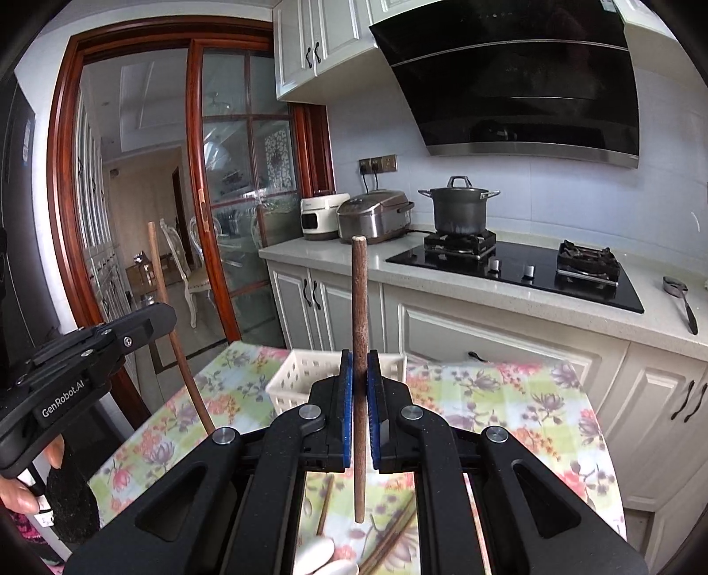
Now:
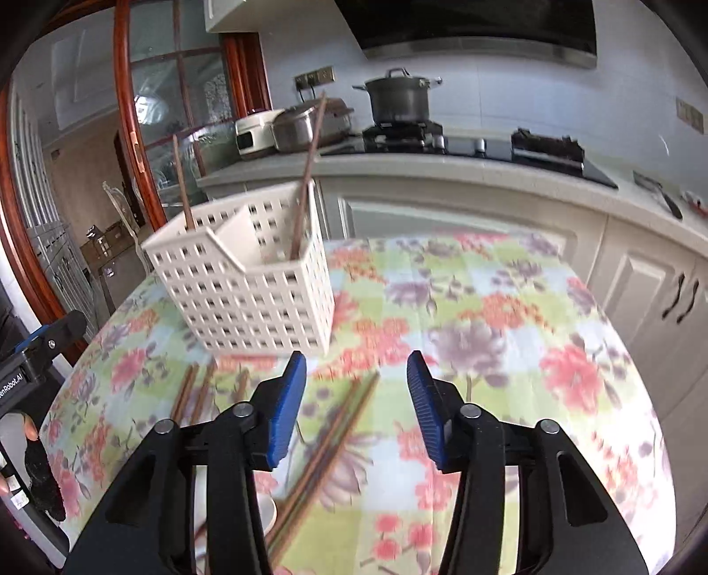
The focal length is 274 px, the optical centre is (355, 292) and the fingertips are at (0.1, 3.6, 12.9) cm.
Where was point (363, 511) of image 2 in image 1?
[411, 572]
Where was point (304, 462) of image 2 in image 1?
[376, 542]
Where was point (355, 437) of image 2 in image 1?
[411, 528]
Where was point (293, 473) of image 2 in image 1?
[368, 548]
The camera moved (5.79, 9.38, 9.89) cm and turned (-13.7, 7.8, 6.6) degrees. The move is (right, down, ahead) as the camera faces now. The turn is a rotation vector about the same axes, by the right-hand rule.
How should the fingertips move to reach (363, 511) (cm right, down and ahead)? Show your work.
In image 1: (411, 572)
Lens distortion: too large to triangulate
Estimated depth ≈ 14.1 cm
Right of the camera ≈ 0.5 cm
Down from the camera ≈ 14.8 cm
Offset = (right, down, depth) - fingertips = (0.5, 14.8, 14.1) - (0.1, 3.6, 12.9) = (0.4, 11.2, 1.2) cm
Between the fingers? no
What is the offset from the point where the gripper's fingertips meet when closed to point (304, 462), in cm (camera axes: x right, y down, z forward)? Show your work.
In image 1: (376, 542)
Lens distortion: too large to triangulate
Estimated depth ≈ 17.5 cm
Right of the camera ≈ -3.9 cm
Down from the camera ≈ 12.8 cm
Offset = (right, down, depth) - fingertips = (-3.9, 12.8, 17.5) - (0.1, 3.6, 12.9) = (-4.0, 9.2, 4.6) cm
Between the fingers? no
